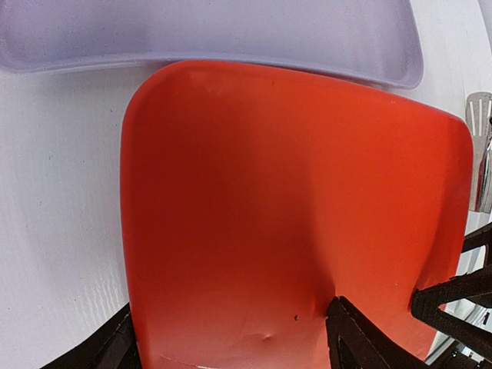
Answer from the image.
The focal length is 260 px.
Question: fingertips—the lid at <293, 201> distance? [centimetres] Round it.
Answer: ~5 centimetres

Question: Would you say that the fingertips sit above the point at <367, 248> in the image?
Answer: no

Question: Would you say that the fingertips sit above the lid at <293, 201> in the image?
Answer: no

